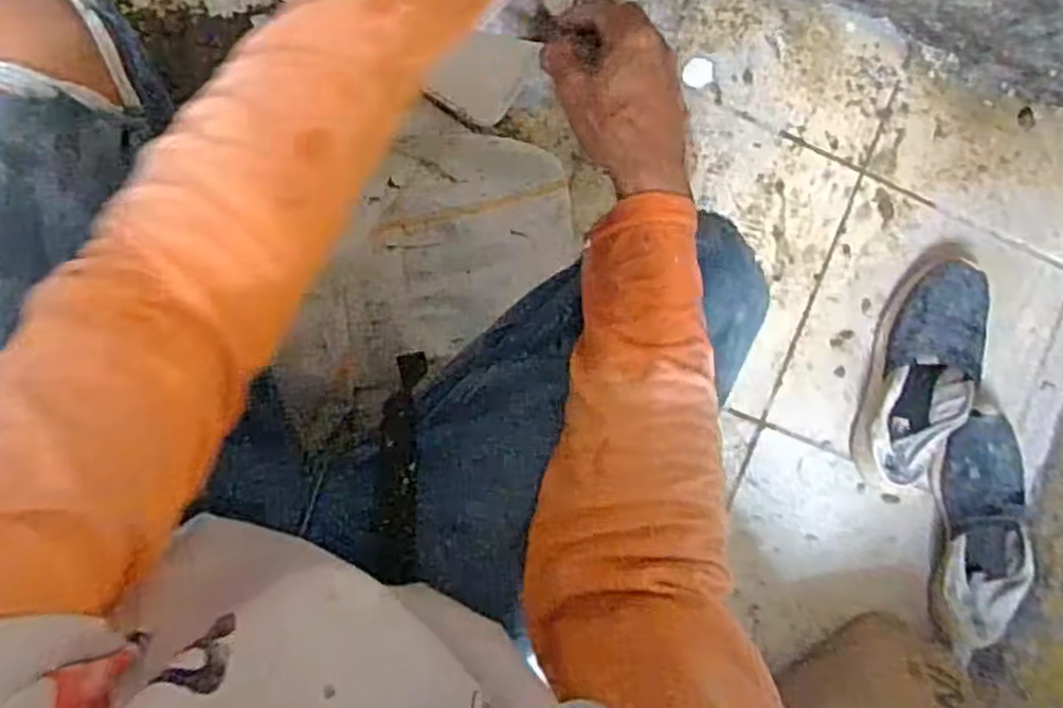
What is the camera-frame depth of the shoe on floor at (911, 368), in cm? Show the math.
Edge pixels: (953, 243), (896, 492)
Actual span parallel to the image plane: about 27.9 cm
Span in pixels = sqrt((953 - 896)^2 + (492 - 243)^2) = 255 px
Focal length: about 760 px
Distance from the camera = focal length * actual span / span in pixels = 760 * 27.9 / 255 = 83.2 cm
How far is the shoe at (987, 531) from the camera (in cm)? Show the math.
Edge pixels: (986, 402), (973, 655)
Actual span parallel to the image plane: about 28.3 cm
Span in pixels = sqrt((986 - 973)^2 + (655 - 402)^2) = 253 px
Distance from the camera = focal length * actual span / span in pixels = 760 * 28.3 / 253 = 85.0 cm
